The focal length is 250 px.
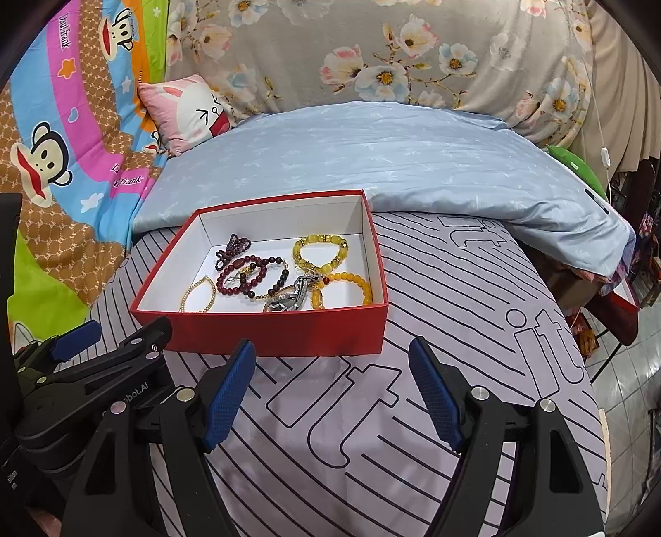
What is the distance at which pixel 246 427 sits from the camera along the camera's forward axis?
0.172 m

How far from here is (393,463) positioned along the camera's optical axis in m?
0.145

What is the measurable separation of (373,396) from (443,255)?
194 mm

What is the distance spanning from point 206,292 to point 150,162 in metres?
0.539

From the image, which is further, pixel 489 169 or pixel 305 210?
pixel 489 169

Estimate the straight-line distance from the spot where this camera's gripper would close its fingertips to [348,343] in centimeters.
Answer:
7.3

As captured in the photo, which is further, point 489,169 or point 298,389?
point 489,169

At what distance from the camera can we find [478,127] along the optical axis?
763 millimetres

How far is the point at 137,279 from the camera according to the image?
12.34 inches

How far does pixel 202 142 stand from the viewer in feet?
2.548

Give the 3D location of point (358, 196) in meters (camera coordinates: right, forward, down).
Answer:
(0.033, 0.304, -0.101)

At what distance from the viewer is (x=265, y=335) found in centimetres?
19.1

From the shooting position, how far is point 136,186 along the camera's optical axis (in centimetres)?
44.5

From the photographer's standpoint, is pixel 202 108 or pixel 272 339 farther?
pixel 202 108

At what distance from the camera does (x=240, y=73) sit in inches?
30.18

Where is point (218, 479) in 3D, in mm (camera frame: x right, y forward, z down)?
(-88, 138, 157)

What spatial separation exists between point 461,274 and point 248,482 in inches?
11.59

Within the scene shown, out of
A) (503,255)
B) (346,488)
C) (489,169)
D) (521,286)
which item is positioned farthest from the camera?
(489,169)

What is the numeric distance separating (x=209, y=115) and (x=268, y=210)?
2.652ft

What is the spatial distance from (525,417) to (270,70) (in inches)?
46.70

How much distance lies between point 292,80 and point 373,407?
1130 mm

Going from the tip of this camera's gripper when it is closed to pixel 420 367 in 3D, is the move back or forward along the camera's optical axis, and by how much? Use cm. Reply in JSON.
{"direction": "back", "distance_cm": 3.0}

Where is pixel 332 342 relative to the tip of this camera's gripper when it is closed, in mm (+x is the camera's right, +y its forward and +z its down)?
(-1, 68, 14)

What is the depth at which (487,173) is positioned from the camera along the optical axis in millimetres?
418

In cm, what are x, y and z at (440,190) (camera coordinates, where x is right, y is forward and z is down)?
(16.6, 35.3, -13.4)

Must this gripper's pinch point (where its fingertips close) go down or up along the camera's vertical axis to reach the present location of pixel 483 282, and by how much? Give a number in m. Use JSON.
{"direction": "up", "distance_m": 0.032}

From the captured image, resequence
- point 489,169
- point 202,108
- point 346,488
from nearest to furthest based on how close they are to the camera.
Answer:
point 346,488 → point 489,169 → point 202,108
